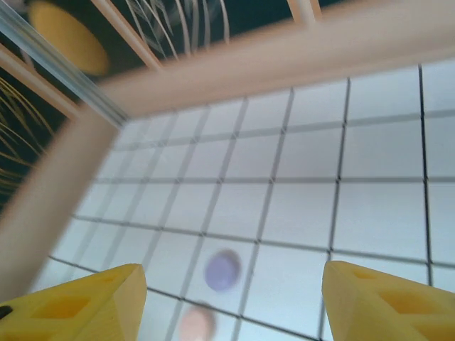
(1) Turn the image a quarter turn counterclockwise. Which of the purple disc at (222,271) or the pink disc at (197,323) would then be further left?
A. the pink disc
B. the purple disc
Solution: B
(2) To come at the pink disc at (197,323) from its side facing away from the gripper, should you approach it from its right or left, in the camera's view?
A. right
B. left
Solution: B
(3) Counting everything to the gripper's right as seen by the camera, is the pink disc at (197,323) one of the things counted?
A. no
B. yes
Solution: A
